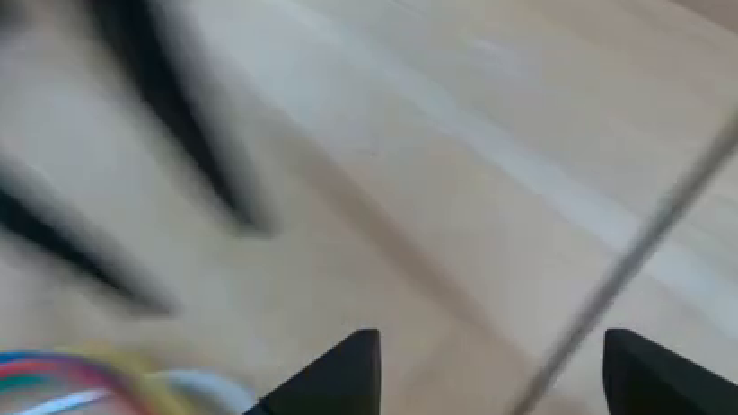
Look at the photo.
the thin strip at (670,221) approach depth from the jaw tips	2.2 inches
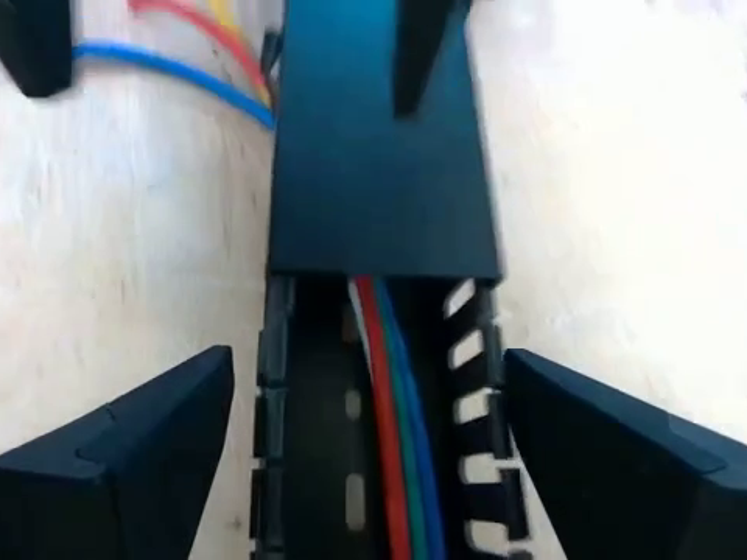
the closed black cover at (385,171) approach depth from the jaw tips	0.8 inches
